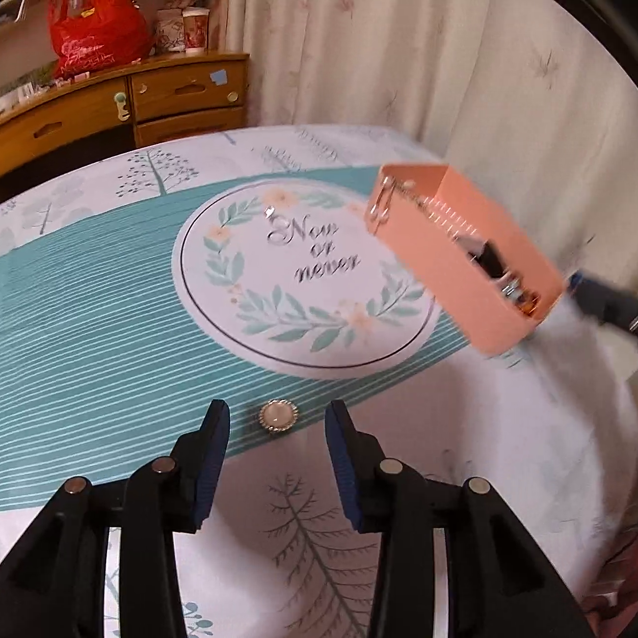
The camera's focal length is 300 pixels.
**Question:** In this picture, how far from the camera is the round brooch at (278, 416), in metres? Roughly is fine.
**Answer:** 0.15m.

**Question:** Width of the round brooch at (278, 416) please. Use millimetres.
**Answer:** I'd estimate 18mm.

